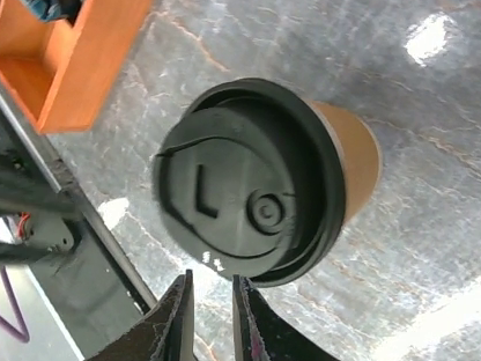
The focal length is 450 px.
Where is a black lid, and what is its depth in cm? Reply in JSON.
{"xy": [250, 179], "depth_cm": 17.2}
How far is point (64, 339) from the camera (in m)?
0.48
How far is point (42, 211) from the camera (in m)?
0.14
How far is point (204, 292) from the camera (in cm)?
34.9
